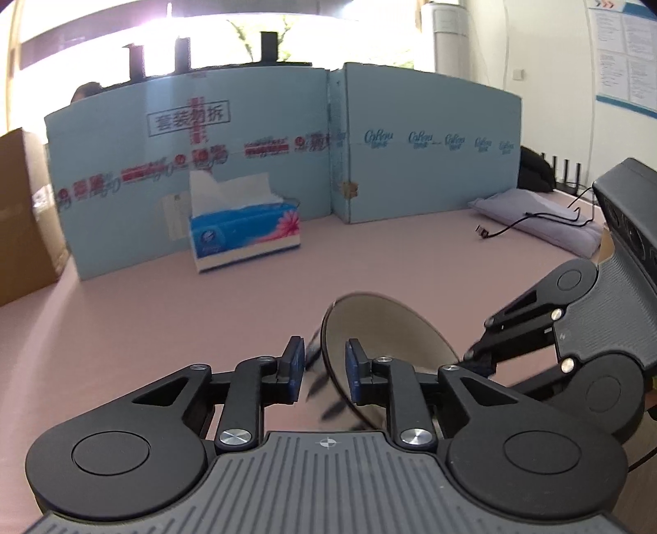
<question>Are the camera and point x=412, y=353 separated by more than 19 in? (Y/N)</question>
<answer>N</answer>
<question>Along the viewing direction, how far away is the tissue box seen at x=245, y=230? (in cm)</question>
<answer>~40.3 cm</answer>
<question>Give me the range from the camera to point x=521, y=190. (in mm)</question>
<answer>~613 mm</answer>
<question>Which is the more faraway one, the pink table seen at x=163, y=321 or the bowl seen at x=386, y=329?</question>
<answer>The pink table</answer>
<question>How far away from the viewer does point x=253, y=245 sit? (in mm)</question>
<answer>~418 mm</answer>
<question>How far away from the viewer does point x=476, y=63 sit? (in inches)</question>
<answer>~65.2 in</answer>
